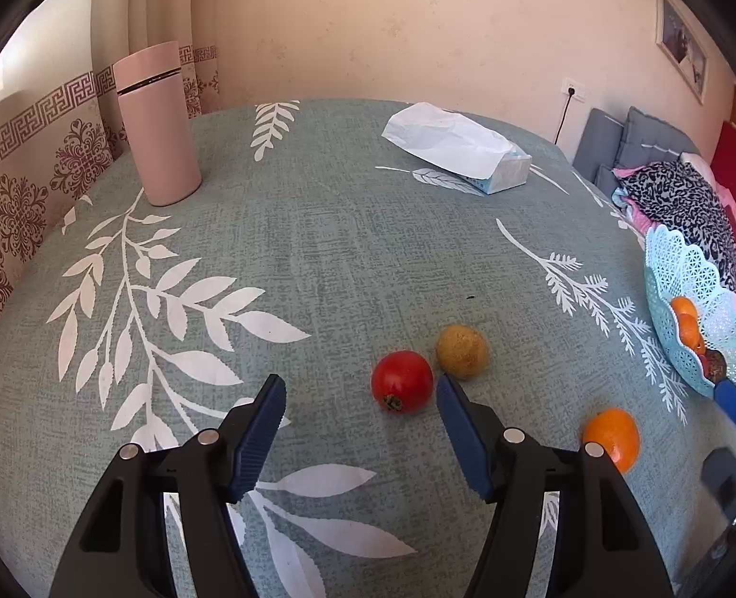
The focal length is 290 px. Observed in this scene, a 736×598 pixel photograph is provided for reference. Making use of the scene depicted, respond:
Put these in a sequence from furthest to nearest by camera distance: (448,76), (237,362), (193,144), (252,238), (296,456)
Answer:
(448,76) → (193,144) → (252,238) → (237,362) → (296,456)

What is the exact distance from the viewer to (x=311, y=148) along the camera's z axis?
11.81 inches

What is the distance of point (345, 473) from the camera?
113 millimetres

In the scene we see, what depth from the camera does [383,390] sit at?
12.3 centimetres

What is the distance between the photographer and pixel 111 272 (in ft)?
0.530

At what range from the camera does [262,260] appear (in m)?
0.187

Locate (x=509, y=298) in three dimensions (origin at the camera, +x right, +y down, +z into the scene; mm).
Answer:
(99, -1, 189)

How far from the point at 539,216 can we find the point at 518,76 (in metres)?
1.151

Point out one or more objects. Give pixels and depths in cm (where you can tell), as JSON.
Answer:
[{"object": "pale blue lattice basket", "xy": [688, 284]}, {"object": "orange", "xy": [614, 436]}, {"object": "glossy red fruit", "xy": [402, 381], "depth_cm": 12.1}, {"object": "woven leaf-print cloth", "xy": [317, 255], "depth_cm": 19.6}, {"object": "rough yellowish fruit", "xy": [462, 351], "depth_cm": 13.5}]

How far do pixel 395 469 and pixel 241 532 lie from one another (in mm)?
76

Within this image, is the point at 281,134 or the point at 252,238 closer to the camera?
the point at 252,238

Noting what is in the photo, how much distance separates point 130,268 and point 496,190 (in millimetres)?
346

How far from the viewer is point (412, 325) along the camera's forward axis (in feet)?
0.550

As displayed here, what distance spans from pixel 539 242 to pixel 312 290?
206 millimetres

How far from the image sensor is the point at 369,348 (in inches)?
6.13

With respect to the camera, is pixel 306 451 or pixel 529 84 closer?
pixel 306 451

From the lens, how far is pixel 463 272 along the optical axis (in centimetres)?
20.0

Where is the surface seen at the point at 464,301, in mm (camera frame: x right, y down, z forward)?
(62, 1, 183)
